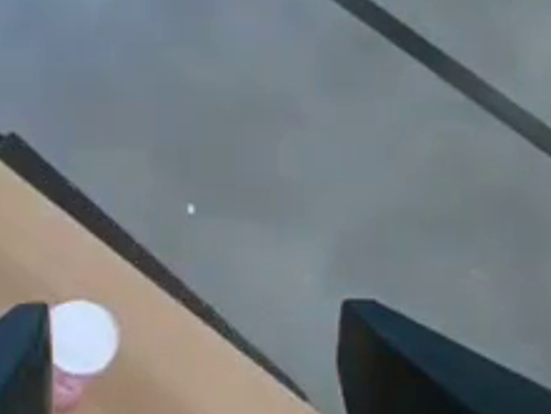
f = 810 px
What's the distance from my viewpoint to the point at (x=246, y=184) (m)? 1.62
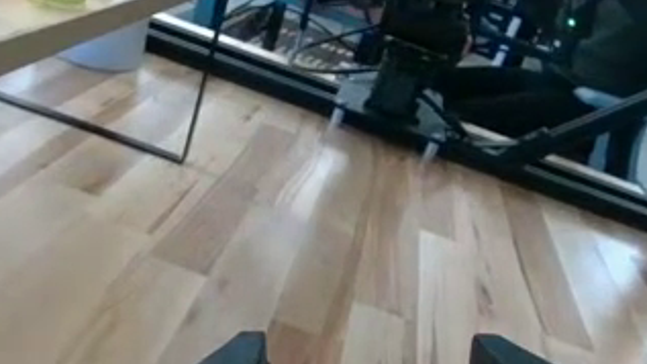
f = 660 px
What's the distance from my viewpoint to the point at (x=50, y=307) (m)? 0.32
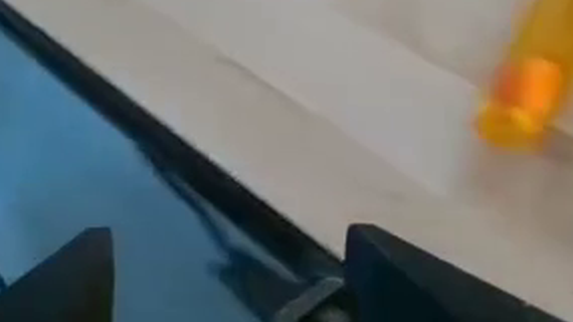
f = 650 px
What's the distance from my viewpoint to the point at (x=83, y=27) (m)? 0.36
